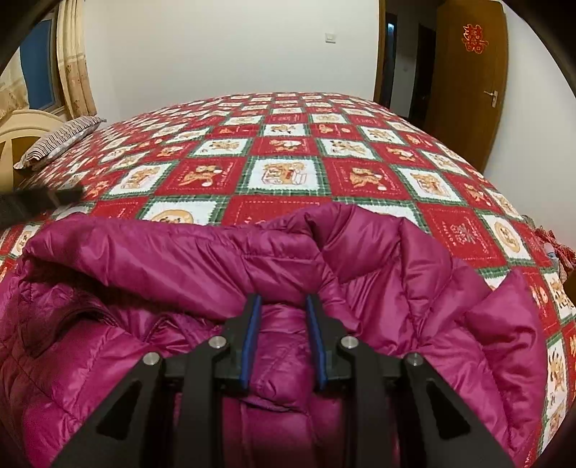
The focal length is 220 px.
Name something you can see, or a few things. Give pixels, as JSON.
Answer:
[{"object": "striped pillow", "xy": [58, 140]}, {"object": "cream headboard", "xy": [25, 126]}, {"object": "wooden door", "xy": [468, 82]}]

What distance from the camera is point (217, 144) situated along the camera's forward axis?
336mm

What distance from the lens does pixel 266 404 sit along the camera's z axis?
79mm

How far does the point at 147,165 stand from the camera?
0.965 ft

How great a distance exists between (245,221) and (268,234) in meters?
0.062

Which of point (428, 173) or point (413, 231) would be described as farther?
point (428, 173)

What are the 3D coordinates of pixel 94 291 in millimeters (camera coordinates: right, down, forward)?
(-139, 34, 117)

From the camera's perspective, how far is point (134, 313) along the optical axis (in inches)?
4.61

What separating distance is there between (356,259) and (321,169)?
167mm

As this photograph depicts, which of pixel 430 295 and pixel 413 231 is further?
pixel 413 231

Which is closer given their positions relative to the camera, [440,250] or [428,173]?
[440,250]

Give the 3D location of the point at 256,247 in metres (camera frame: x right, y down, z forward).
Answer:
(-0.014, 0.001, 0.126)

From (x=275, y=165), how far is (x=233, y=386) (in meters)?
0.251

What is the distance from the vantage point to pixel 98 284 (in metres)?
0.119

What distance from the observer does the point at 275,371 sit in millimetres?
88

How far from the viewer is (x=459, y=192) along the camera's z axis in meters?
0.240

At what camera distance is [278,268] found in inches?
4.78

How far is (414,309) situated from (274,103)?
2.455 feet
